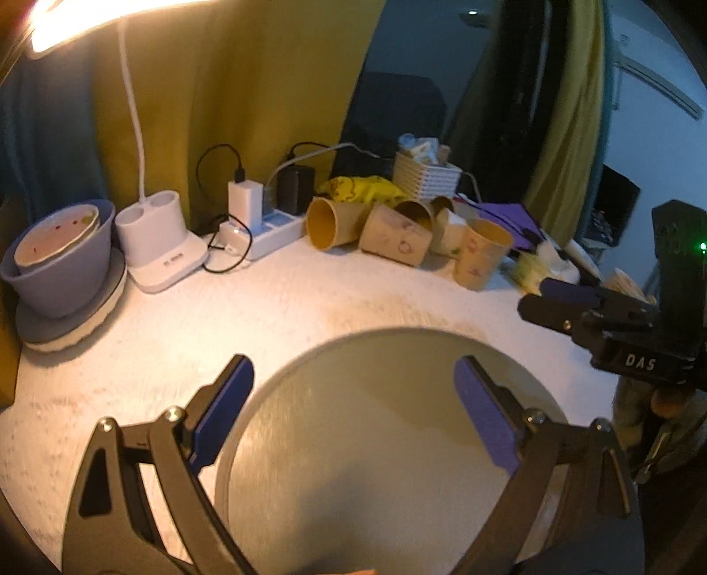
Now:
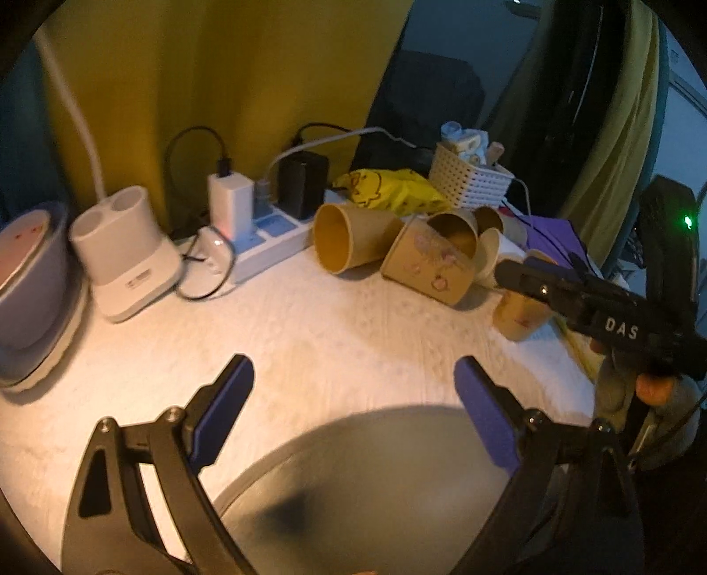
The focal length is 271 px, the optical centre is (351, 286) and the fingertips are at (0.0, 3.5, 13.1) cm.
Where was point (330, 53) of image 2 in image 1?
[311, 89]
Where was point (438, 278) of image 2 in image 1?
[402, 242]
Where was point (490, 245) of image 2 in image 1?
[444, 221]
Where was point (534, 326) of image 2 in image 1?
[485, 274]
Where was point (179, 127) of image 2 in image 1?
[205, 144]
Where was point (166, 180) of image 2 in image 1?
[193, 186]
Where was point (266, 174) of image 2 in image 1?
[268, 182]
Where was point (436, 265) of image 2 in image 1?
[400, 233]
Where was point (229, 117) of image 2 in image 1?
[238, 139]
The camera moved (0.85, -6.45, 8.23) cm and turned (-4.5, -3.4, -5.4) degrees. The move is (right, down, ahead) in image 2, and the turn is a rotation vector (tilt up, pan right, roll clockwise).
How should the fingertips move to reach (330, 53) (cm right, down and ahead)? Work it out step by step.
Match in image 1: (311, 89)
Lens distortion: too large to triangulate
Depth by eye ≈ 18.6 cm
Right of the camera ≈ -2.0 cm
Down from the camera ≈ -22.0 cm
From the fingertips = (right, down, depth) - fingertips = (-2.0, -22.0, 18.6) - (0.0, 3.5, 13.1) = (-2.0, -25.5, 5.5) cm
Between the fingers? no
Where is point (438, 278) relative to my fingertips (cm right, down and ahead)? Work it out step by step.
Match in image 1: (402, 242)
Lens distortion: small
Corrected for the turn = (402, 242) rotated by (4.5, 3.4, 5.4) degrees = (425, 225)
Shift in y = 225 - 278 = -53 px
Pixels from centre = 225 - 286 = -61 px
Depth = (focal length * move down - pixels from centre * move ahead) / shift = (271 * (-6.45) - (-61) * 8.23) / (-53) = (-1747.95 - (-502.03)) / (-53) = -1245.92 / (-53) = 23.5 cm
Right of the camera ≈ 7.8 cm
Down from the camera ≈ -0.7 cm
From the fingertips = (right, down, depth) - fingertips = (7.8, -0.7, 23.5) - (0.0, 3.5, 13.1) = (7.8, -4.2, 10.4) cm
Between the fingers? no
